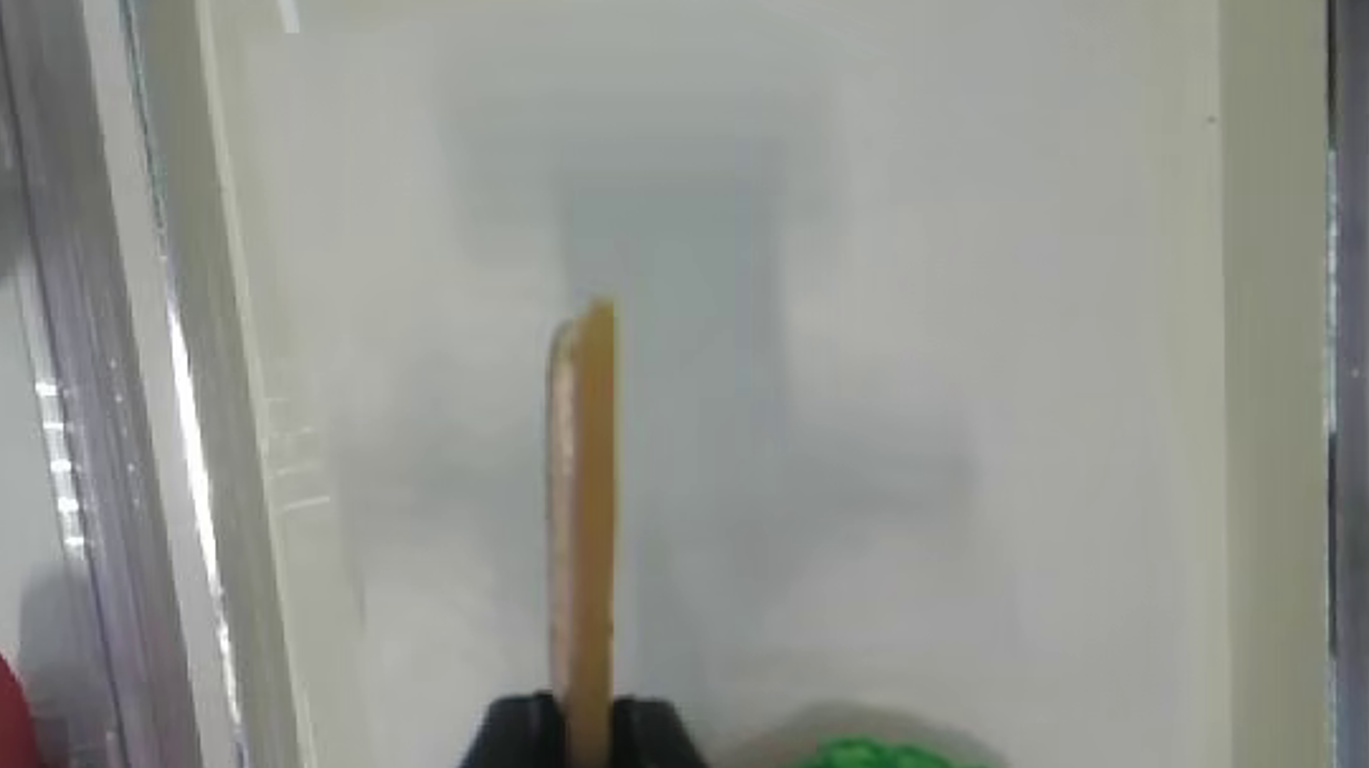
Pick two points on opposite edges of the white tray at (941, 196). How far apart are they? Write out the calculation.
Actual size ≈ 26.4 cm
Edges: (204, 518), (1322, 518)
Size in the image = 1322 - 204 = 1118 px
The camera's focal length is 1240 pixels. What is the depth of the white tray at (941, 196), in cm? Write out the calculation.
Depth = focal length * actual size / size in the image = 1240 * 26.4 / 1118 = 29.3 cm
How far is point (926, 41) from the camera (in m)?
0.28
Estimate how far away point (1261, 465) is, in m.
0.30
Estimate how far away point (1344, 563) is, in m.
0.31
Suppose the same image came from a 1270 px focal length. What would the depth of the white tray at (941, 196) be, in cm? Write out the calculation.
Depth = focal length * actual size / size in the image = 1270 * 26.4 / 1118 = 30.0 cm
